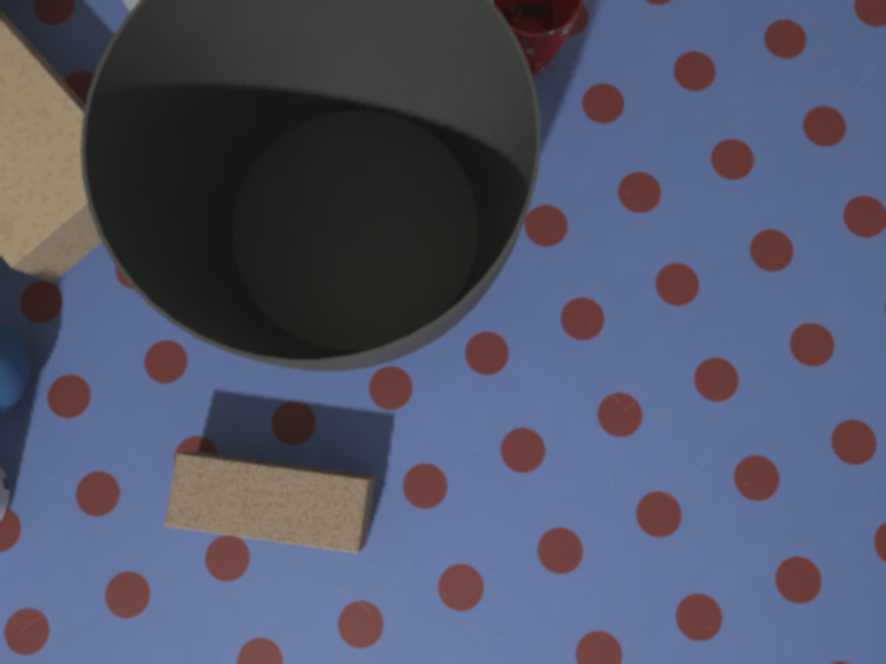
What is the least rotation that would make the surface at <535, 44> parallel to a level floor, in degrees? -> 85
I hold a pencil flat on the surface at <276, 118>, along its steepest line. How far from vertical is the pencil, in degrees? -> 16
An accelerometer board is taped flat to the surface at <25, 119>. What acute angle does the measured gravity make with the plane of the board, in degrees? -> 90
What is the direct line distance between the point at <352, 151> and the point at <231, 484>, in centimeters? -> 20.1
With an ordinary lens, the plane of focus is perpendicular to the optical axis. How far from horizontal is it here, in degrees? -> 8
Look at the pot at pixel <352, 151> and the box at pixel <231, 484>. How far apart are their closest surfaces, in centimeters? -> 5.5
